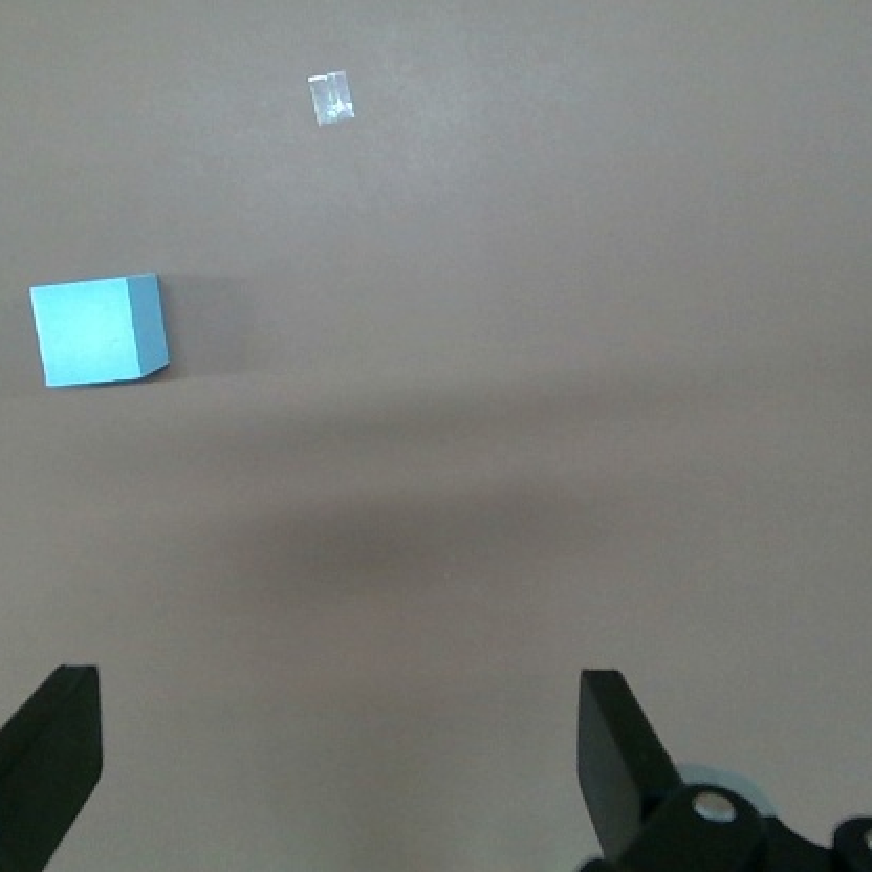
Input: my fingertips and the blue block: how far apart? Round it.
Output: 14 in
